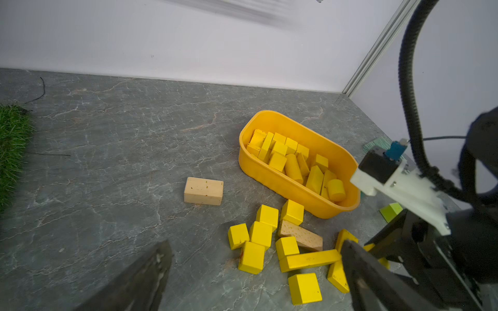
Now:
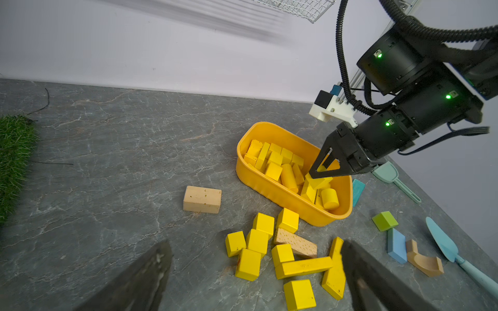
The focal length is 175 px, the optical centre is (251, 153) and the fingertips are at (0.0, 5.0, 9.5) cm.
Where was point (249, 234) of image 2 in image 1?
[252, 227]
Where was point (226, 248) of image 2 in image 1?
[229, 241]
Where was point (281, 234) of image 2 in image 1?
[285, 226]
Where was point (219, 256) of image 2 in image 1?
[221, 248]
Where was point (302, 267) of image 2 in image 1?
[308, 260]
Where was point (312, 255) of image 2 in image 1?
[318, 248]
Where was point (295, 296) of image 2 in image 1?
[300, 290]
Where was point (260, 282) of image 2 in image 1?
[263, 275]
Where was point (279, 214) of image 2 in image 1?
[283, 206]
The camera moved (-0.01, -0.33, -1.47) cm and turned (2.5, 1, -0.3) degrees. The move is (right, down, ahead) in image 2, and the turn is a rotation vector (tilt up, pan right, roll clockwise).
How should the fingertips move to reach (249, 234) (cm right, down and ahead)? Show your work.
In image 1: (252, 227)
Lens distortion: small
With the camera's turn undone = (252, 227) rotated by (-2.5, -1, 0.3) degrees = (249, 236)
Shift in y = 236 - 234 = 2 px, too small to triangulate
Depth by eye: about 28.2 cm
Right of the camera: about -0.3 cm
Down from the camera: about 12.3 cm
From the fingertips = (right, down, depth) - fingertips = (-0.3, 12.3, 28.2) - (0.0, 5.0, 9.5) = (-0.3, 7.3, 18.7) cm
Between the fingers? no
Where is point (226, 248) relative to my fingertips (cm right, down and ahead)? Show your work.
In image 1: (229, 241)
Lens distortion: small
With the camera's turn undone = (229, 241) rotated by (-2.5, -1, 0.3) degrees = (225, 251)
Shift in y = 251 - 248 = 3 px, too small to triangulate
Depth by eye: about 27.7 cm
Right of the camera: about -3.9 cm
Down from the camera: about 14.1 cm
From the fingertips = (right, down, depth) - fingertips = (-3.9, 14.1, 27.7) - (0.0, 5.0, 9.5) = (-3.9, 9.1, 18.2) cm
Between the fingers? no
